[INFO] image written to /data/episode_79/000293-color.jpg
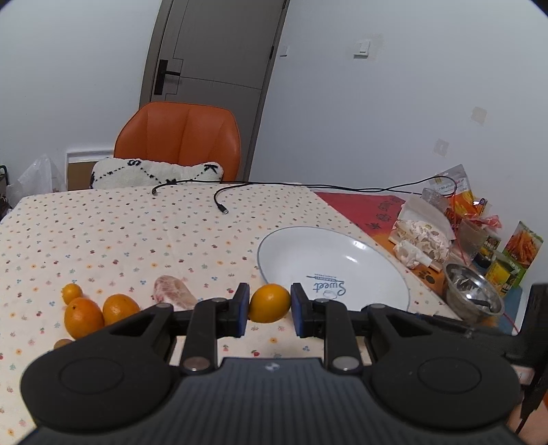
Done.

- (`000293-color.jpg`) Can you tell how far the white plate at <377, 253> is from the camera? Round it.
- roughly 0.37 m
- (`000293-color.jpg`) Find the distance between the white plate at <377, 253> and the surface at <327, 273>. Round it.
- roughly 0.09 m
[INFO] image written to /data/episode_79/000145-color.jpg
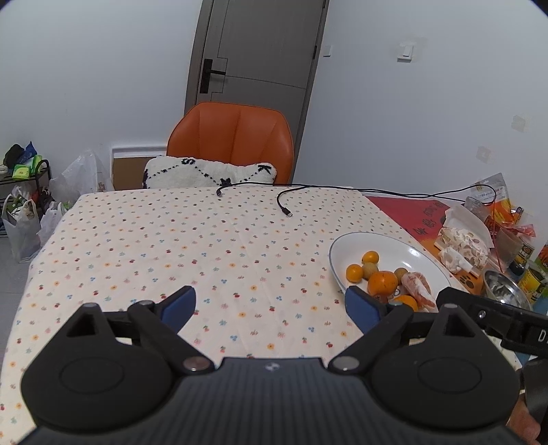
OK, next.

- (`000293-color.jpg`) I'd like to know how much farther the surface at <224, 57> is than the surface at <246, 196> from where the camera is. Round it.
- roughly 0.85 m
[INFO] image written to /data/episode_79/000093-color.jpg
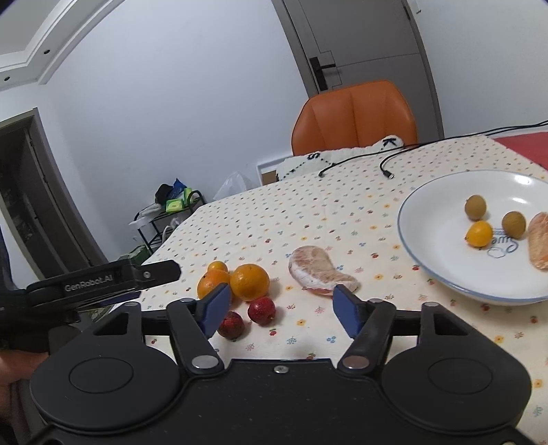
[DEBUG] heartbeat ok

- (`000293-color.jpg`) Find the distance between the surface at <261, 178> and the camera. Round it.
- roughly 1.81 m
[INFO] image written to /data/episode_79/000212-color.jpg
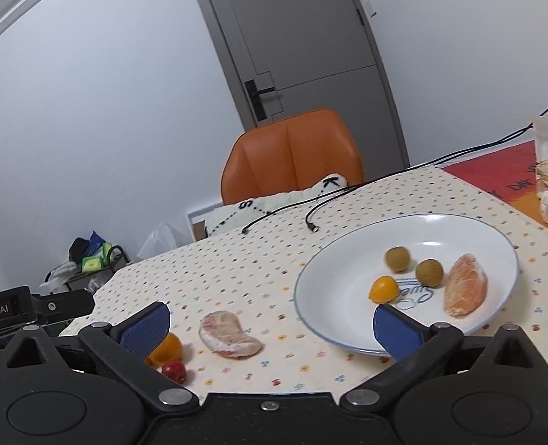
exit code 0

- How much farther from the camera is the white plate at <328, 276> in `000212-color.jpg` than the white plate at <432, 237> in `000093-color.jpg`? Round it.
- 0.10 m
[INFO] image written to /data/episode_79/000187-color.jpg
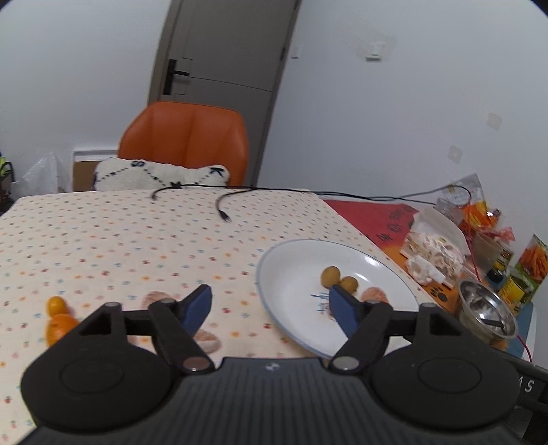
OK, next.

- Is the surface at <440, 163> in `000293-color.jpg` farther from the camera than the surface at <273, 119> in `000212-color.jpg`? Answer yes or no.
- no
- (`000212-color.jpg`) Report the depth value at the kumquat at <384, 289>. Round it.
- roughly 0.27 m
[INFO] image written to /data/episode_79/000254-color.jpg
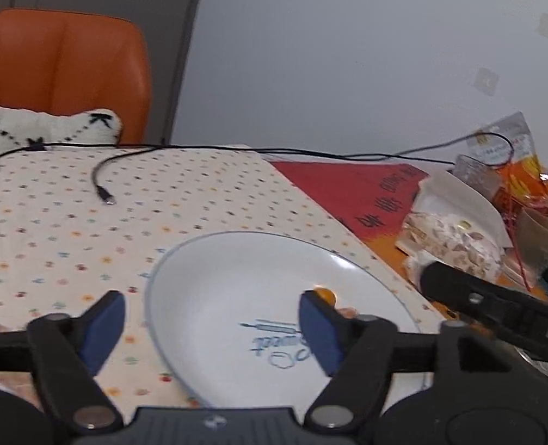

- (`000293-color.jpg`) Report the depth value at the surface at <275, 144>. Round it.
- roughly 1.63 m
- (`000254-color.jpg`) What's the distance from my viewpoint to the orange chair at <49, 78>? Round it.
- roughly 0.76 m
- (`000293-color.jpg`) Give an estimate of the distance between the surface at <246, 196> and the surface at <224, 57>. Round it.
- roughly 1.39 m
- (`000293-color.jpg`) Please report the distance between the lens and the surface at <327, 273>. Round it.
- roughly 0.35 m
